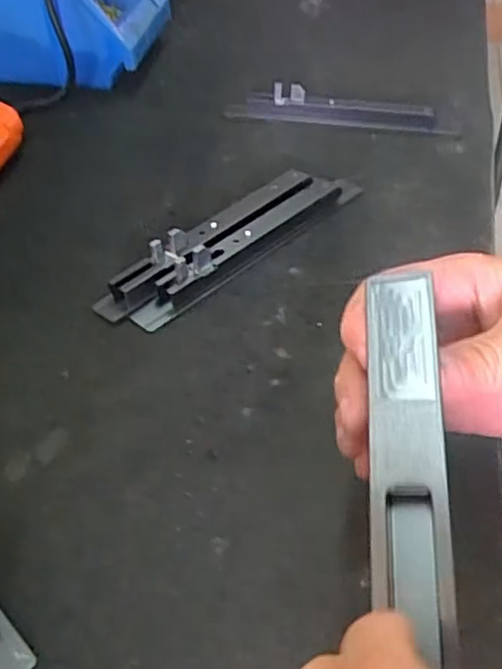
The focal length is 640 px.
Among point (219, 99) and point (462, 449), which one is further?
point (219, 99)

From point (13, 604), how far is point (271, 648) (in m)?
0.115

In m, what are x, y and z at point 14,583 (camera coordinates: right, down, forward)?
(-0.107, 0.112, 0.285)

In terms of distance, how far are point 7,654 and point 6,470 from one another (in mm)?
97

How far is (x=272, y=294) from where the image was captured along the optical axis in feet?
1.388

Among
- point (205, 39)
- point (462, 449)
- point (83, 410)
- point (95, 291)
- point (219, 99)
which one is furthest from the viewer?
point (205, 39)

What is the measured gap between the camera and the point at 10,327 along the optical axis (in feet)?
1.335

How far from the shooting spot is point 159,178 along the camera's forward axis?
531 millimetres

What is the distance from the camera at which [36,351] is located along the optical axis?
1.281 feet

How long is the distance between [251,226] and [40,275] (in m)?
0.151

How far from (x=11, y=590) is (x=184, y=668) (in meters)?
0.086

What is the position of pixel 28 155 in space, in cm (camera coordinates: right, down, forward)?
(-19.1, -15.3, 55.1)

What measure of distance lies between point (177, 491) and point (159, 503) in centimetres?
1.1

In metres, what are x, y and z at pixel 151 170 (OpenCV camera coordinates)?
(-0.085, -0.139, 0.546)

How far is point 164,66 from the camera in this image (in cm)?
66.4

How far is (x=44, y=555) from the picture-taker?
0.294m

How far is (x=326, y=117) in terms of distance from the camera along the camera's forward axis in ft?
1.923

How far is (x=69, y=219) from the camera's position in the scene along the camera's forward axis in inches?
19.45

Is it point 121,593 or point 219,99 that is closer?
point 121,593

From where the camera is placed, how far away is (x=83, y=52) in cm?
60.9

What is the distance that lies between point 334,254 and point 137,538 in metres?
0.244

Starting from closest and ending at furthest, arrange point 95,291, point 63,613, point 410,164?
point 63,613 → point 95,291 → point 410,164

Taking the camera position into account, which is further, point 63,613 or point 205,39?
point 205,39
